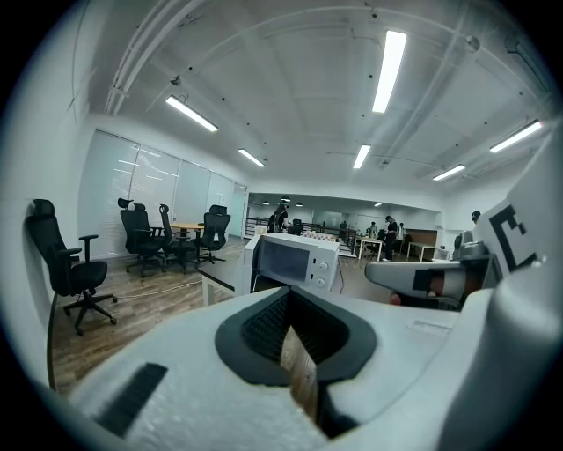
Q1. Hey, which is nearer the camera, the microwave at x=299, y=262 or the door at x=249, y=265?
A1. door

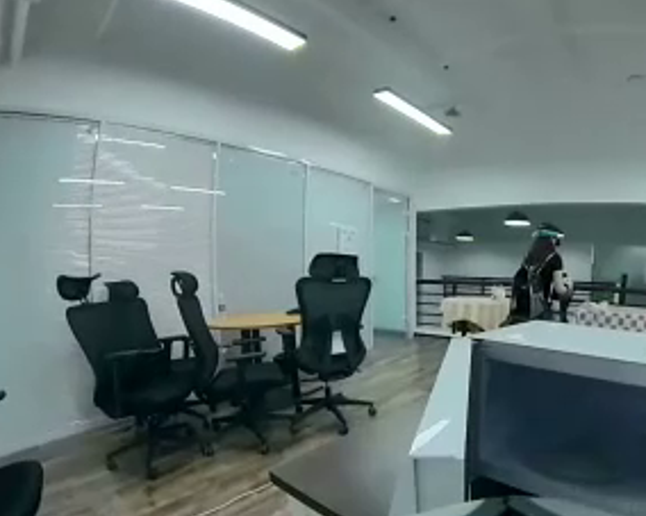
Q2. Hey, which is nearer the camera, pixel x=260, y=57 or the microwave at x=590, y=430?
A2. microwave at x=590, y=430

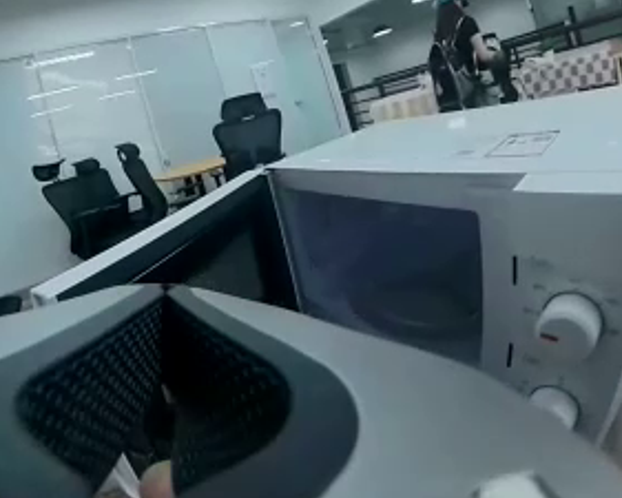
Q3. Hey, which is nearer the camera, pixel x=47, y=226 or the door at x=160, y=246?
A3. door at x=160, y=246

